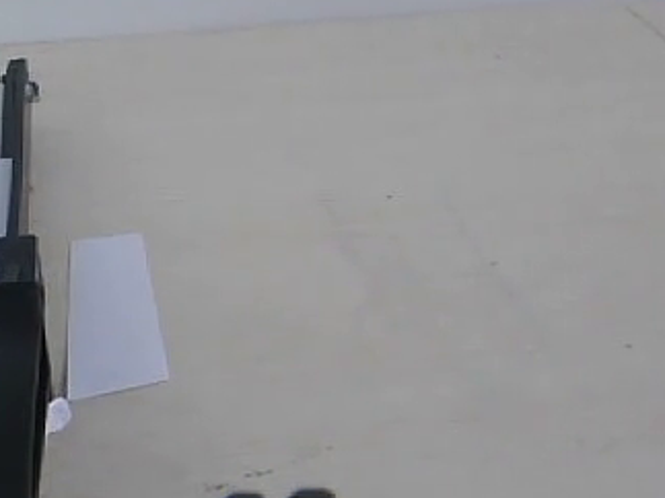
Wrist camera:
Looking at this photo, what's the depth of the blade handle at pixel [5, 424], in centimeters? -> 27.2 cm
Looking at this photo, what's the depth of the point at [58, 70], in centimeters? -> 61.3 cm
Looking at this photo, what's the depth of the point at [270, 377], in centimeters? -> 39.5 cm
Looking at this photo, what's the depth of the point at [610, 478], in centimeters? -> 35.7 cm
Looking at this photo, what's the depth of the point at [293, 165], in centimeters? -> 52.9 cm
Looking at this photo, what's the depth of the point at [600, 235], in centimeters? -> 48.2 cm
camera to the point at [147, 416] distance pls
Measure in centimeters. -> 37.4 cm
